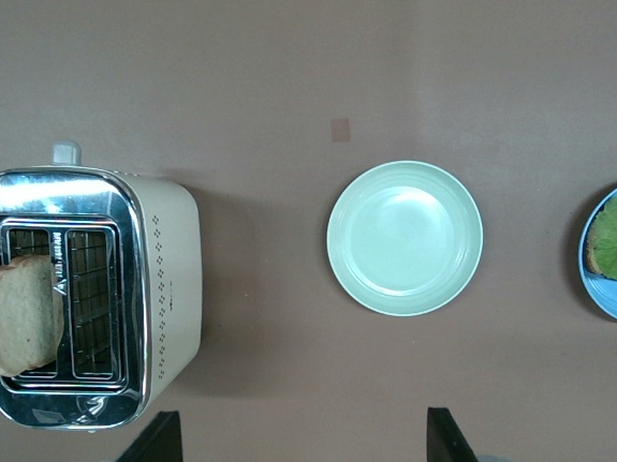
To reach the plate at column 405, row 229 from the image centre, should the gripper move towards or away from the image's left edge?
away from
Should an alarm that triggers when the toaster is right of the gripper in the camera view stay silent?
yes
